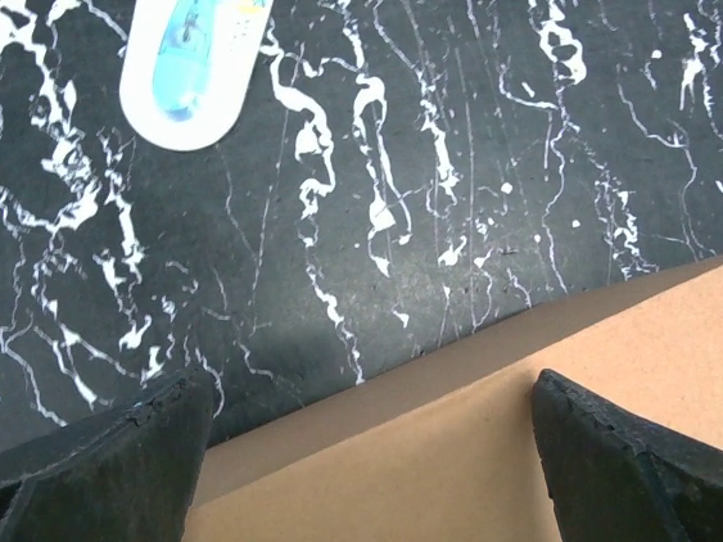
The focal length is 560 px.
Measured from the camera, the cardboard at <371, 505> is 14 cm away.
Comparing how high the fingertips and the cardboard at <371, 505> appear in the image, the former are higher.
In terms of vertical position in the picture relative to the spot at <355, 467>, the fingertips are further up.
